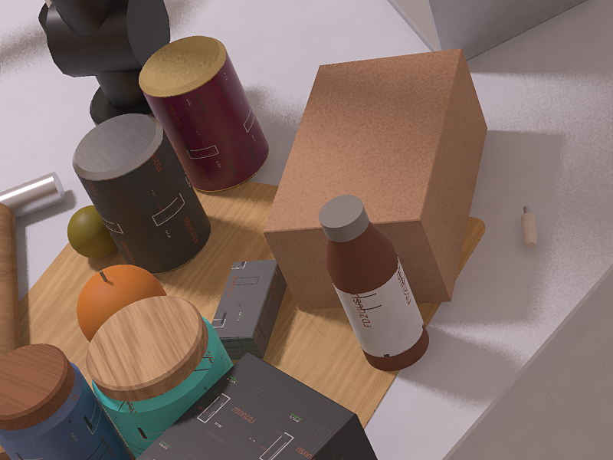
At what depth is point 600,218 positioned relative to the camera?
1071 mm

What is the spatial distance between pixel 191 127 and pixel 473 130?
8.69 inches

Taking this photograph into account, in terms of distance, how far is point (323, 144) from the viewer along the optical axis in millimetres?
1098

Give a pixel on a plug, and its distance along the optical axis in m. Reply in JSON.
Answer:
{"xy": [529, 228], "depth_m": 1.072}

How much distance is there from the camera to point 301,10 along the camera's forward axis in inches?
54.84

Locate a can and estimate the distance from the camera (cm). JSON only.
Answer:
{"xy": [142, 192], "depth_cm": 112.3}

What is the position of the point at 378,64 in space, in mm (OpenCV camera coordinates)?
(55, -127, 1148)

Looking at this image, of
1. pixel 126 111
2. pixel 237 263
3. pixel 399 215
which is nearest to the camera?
pixel 399 215

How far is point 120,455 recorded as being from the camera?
1.02 m

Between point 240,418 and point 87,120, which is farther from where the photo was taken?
point 87,120

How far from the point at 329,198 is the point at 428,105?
0.354ft

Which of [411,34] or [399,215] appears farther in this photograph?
[411,34]

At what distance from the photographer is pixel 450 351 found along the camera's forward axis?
1.02m

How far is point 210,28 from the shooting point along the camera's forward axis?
1.42 metres

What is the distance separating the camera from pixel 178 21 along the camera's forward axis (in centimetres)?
144.9

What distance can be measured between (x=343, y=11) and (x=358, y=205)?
44.9 cm

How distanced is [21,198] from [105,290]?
0.22 metres

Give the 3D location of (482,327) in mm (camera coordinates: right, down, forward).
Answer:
(120, 67, 1031)

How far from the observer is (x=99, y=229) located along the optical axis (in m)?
1.19
